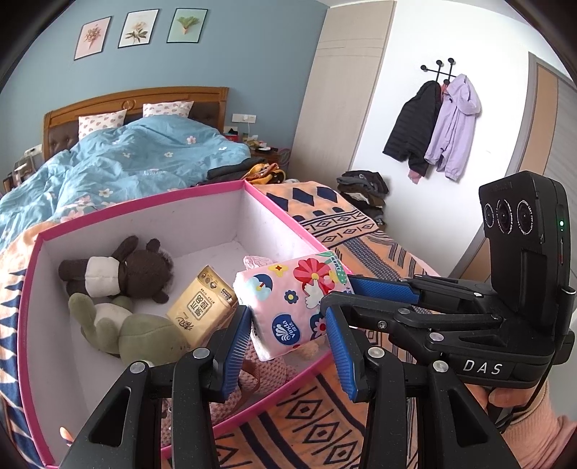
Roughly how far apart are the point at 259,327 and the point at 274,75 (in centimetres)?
236.0

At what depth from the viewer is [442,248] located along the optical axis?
1252 millimetres

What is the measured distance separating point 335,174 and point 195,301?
194.2cm

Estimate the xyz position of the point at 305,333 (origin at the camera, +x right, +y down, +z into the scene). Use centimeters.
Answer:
(0.9, 4.6, 12.4)

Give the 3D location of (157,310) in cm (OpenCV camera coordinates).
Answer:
(-15.8, 6.6, 22.3)

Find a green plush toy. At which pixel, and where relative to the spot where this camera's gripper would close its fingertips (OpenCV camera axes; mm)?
[133,332], offset (-131, 30, 14)

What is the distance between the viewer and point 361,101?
56.97 inches

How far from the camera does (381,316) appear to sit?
0.345ft

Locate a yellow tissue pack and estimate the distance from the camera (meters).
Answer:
(202,307), 0.202 meters

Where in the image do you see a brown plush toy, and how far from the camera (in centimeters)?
[123, 267], 19.8 centimeters

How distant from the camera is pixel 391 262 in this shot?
0.410 m

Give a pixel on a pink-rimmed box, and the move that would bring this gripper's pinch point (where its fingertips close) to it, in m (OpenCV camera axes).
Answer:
[281, 213], offset (-0.009, -0.082, 0.120)

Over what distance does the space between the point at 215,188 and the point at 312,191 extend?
350 millimetres

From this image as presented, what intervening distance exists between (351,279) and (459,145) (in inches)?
54.57

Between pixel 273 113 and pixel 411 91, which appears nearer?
pixel 411 91

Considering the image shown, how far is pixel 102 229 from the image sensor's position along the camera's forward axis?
0.189 metres

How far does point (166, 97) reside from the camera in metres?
1.285

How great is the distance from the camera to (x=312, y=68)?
1.710 meters

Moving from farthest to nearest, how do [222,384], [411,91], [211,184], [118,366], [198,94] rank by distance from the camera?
[198,94] → [411,91] → [211,184] → [118,366] → [222,384]

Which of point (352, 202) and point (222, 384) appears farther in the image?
point (352, 202)

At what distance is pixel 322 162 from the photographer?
6.583 ft
